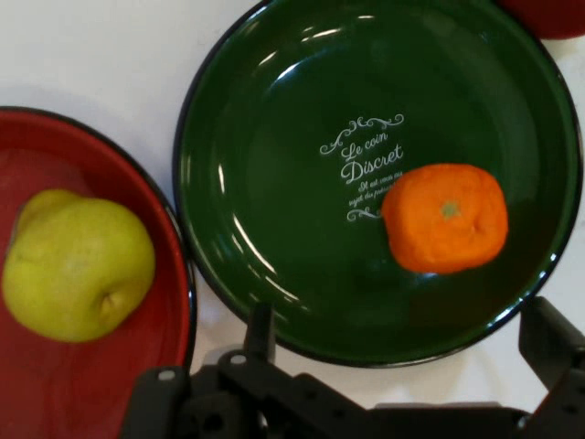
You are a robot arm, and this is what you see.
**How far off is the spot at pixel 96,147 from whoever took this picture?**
327mm

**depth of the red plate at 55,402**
341mm

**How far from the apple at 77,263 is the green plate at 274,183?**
123mm

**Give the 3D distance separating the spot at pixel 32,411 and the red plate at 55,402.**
15mm

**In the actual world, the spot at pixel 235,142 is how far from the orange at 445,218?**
137mm

